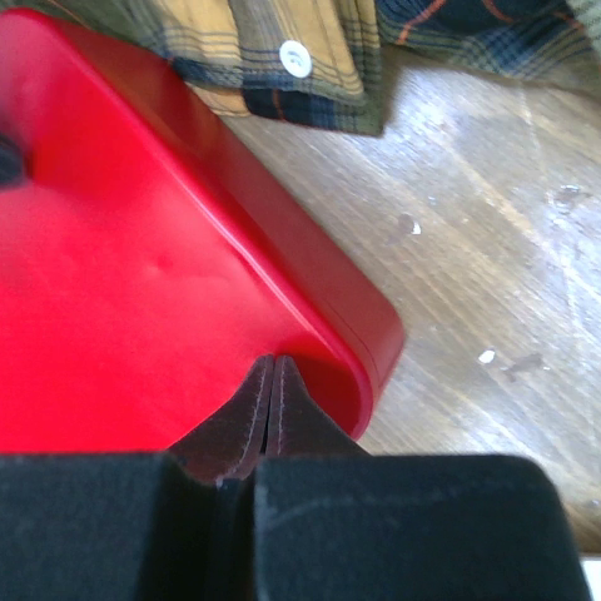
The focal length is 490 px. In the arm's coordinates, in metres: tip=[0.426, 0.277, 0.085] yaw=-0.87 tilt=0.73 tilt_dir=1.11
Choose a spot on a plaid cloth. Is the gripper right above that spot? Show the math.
Plaid cloth: at (566, 50)
Spot straight below the gripper: (335, 316)
Offset right in the picture ≈ 0.076 m
Offset up in the picture ≈ 0.092 m
Picture right, in the arm's axes = (cos(yaw), sin(yaw)) = (cos(-0.87), sin(-0.87)) = (0.645, -0.764)
Picture up, in the arm's axes = (-sin(yaw), cos(yaw)) = (0.764, 0.645)
Move = offset right × picture right + offset up × picture up = 0.076 × (0.645, -0.764) + 0.092 × (0.764, 0.645) = (0.119, 0.001) m
Goal = tip + move = (0.426, 0.277) + (0.119, 0.001) = (0.545, 0.278) m
Length of the move = √(0.119² + 0.001²) = 0.119 m
Lined up (within 0.02 m)? 0.119 ≥ 0.02, so no
